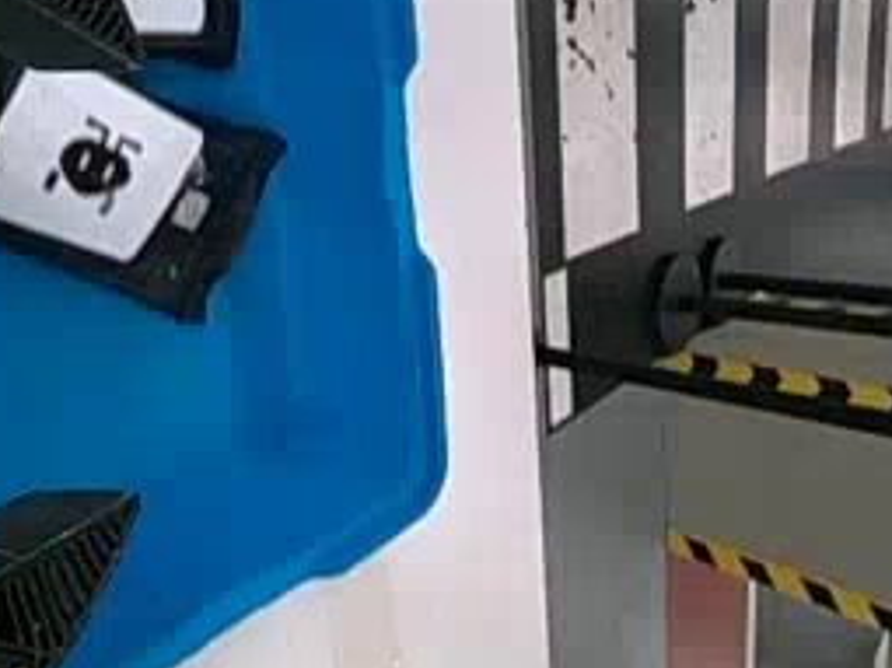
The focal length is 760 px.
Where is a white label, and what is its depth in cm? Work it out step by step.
Position in the image: (89, 152)
Endpoints: (2, 121), (164, 211)
Apparent size = sqrt((164 - 2)**2 + (211 - 121)**2) = 185 px
True size ~ 6.2 cm
Distance = focal length * true size / apparent size = 760 * 6.2 / 185 = 25.5 cm
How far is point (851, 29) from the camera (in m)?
3.680
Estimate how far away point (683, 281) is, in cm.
246.8
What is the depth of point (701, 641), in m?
2.942
